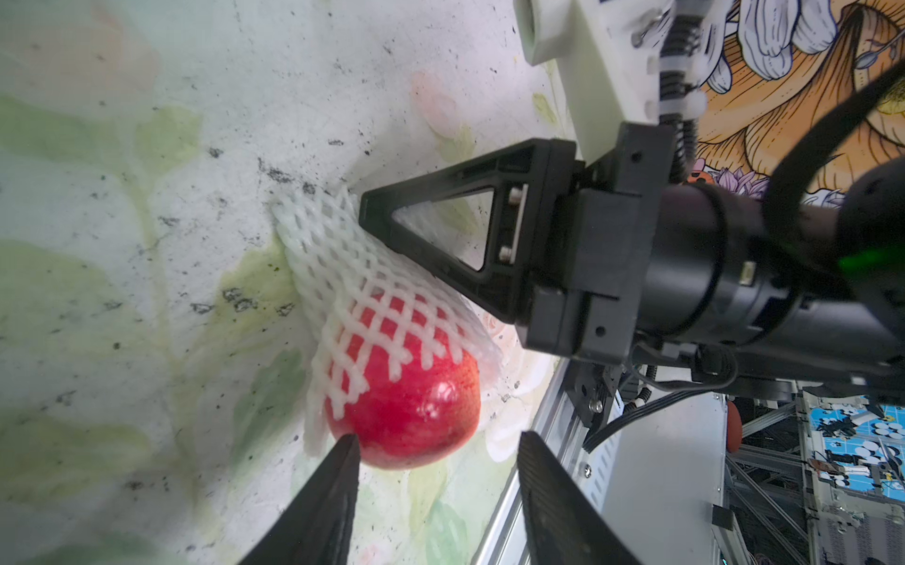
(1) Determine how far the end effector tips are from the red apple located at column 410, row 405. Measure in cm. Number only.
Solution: 1.6
